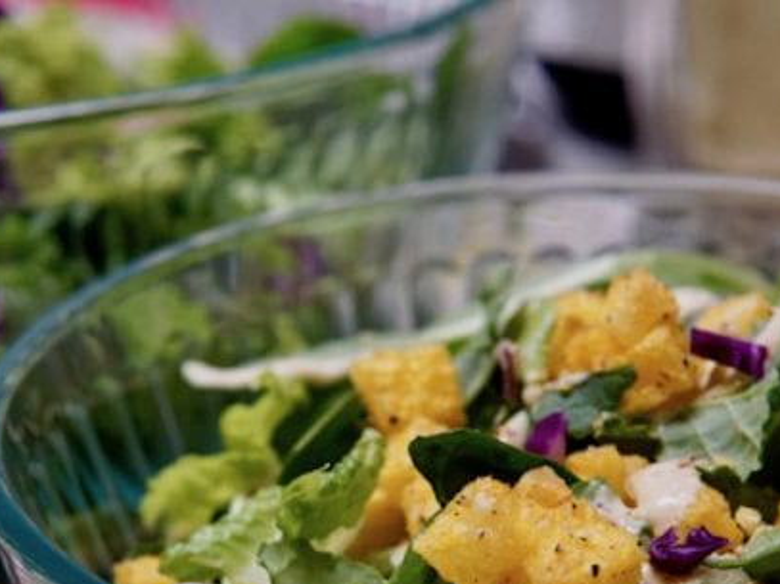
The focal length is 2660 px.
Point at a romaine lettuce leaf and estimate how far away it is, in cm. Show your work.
Location: (223, 468)
Edges: (148, 527), (301, 385)
Size in pixels = sqrt((301 - 148)^2 + (527 - 385)^2) = 209 px
True size ≈ 3.8 cm
Distance = focal length * true size / size in pixels = 2660 * 3.8 / 209 = 48.4 cm
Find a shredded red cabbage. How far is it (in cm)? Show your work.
Location: (729, 351)
Edges: (690, 337), (765, 364)
Size in pixels = sqrt((765 - 690)^2 + (364 - 337)^2) = 80 px
True size ≈ 1.3 cm
Distance = focal length * true size / size in pixels = 2660 * 1.3 / 80 = 43.2 cm
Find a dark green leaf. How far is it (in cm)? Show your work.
Location: (474, 460)
Edges: (412, 458), (577, 479)
Size in pixels = sqrt((577 - 412)^2 + (479 - 458)^2) = 166 px
True size ≈ 2.6 cm
Distance = focal length * true size / size in pixels = 2660 * 2.6 / 166 = 41.7 cm
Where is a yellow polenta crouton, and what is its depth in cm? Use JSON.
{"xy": [537, 554], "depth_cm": 38.3}
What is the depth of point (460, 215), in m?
0.555
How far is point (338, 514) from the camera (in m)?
0.425
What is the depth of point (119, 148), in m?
0.583
